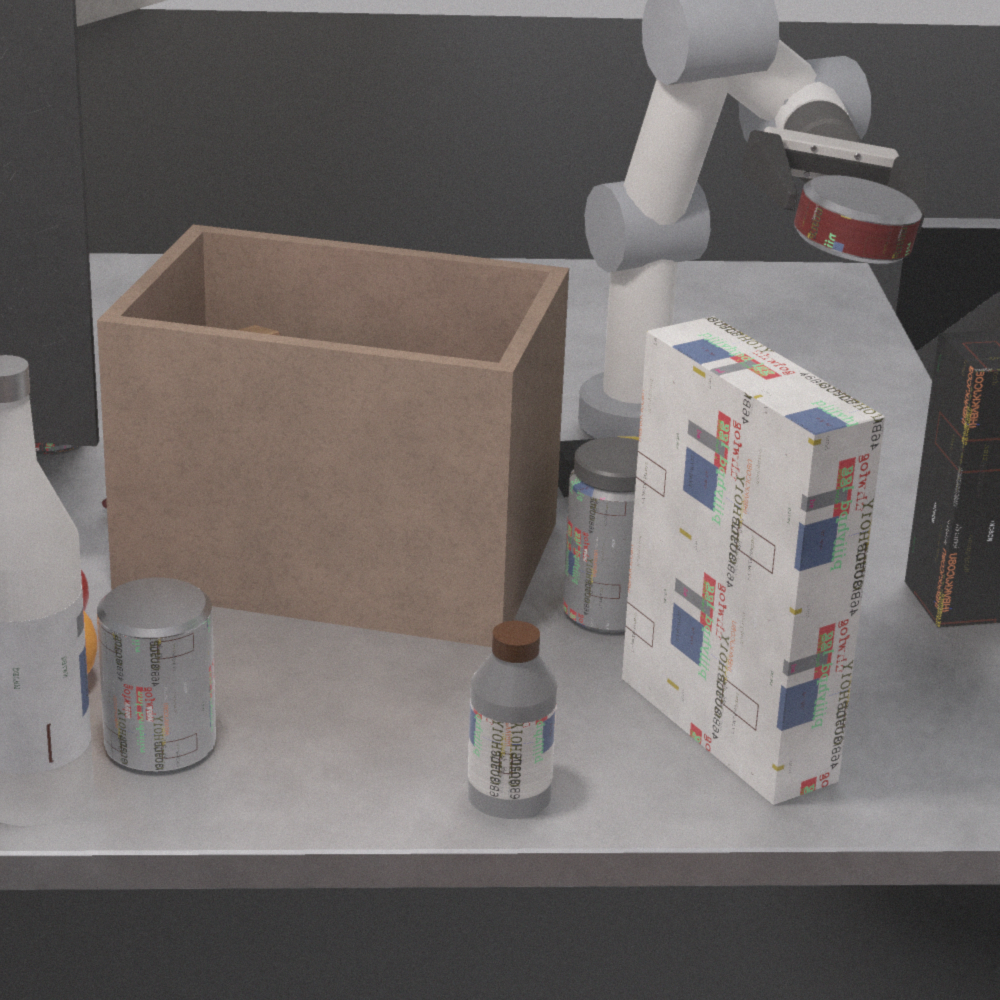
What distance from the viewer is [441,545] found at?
62.23 inches

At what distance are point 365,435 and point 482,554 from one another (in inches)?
4.70

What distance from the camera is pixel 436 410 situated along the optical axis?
1.533m

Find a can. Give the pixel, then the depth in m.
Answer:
(857, 219), 1.521 m

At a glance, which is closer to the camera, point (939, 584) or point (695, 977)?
point (939, 584)

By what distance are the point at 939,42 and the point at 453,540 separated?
15.567ft

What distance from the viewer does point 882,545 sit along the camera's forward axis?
5.802 ft

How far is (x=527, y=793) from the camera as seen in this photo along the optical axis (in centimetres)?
141.7

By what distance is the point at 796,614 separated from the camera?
1.380 meters

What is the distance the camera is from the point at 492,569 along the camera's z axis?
158.0 centimetres

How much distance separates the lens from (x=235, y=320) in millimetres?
1749

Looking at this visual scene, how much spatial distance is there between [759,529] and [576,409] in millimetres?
598

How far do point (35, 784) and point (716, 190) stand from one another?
3.669 meters

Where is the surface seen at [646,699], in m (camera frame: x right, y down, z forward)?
(0.103, 0.140, 1.555)

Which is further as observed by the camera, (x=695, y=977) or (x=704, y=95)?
(x=695, y=977)

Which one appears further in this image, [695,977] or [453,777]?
[695,977]

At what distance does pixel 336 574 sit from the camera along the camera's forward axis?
1611mm

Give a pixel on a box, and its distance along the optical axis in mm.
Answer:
[749, 553], 1407 mm

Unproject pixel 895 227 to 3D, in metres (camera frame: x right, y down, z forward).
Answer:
(0.272, -0.188, 1.527)
